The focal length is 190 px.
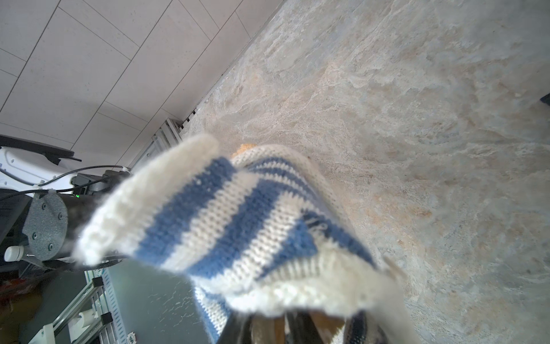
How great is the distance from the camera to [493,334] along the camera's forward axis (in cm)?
28.1

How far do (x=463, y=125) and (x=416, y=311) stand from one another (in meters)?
0.30

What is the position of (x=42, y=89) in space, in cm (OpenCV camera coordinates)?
(-48.6, -20.0, 42.4)

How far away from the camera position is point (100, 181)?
26.1 cm

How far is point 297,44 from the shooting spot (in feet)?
1.58

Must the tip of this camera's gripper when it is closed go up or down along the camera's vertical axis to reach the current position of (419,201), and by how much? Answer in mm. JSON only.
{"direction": "up", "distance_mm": 25}

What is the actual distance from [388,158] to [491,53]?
220 mm

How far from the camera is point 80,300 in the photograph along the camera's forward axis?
659mm

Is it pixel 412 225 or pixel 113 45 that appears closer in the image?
pixel 412 225

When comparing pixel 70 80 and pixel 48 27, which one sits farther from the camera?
pixel 70 80

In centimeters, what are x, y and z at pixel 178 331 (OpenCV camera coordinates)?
(-22.6, 35.5, 50.4)

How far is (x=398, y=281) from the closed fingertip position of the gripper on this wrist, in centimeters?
35.1

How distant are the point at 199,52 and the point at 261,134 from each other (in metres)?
0.30

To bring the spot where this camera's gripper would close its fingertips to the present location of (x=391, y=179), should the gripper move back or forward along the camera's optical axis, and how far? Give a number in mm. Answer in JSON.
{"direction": "forward", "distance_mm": 265}

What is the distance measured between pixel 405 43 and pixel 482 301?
17.18 inches

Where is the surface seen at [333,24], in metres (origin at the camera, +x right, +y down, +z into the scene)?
(0.160, -0.349, 0.449)

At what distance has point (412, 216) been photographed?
13.36 inches

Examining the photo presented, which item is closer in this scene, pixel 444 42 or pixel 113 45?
pixel 444 42

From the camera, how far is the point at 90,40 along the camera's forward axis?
0.41m

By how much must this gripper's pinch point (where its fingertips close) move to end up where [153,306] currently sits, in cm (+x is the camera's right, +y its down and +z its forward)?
(-31.4, 27.0, 45.4)

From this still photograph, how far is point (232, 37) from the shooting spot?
1.867 feet

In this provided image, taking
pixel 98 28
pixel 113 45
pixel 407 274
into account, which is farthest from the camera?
pixel 113 45

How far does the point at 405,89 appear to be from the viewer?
1.217 feet

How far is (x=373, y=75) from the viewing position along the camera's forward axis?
397 millimetres

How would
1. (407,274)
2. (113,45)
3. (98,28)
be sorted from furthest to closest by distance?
(113,45), (98,28), (407,274)

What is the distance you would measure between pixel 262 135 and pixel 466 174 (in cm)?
39.2

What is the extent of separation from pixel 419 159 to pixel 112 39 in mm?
676
